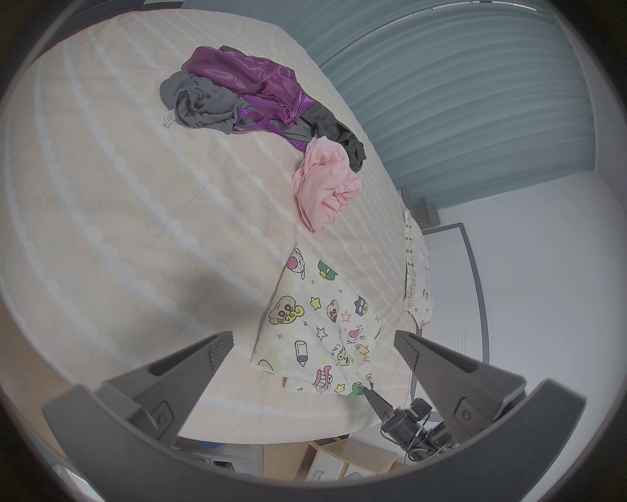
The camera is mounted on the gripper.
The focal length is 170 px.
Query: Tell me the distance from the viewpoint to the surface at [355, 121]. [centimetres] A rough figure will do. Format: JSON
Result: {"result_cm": 86}
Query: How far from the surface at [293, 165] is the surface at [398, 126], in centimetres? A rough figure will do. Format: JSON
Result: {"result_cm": 127}
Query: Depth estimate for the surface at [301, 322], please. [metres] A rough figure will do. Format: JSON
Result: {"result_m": 0.23}
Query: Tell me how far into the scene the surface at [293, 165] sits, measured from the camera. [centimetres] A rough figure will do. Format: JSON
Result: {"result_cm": 36}
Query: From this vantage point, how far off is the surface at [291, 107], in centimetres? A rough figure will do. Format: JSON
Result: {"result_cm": 29}
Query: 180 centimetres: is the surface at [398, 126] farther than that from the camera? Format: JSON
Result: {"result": false}
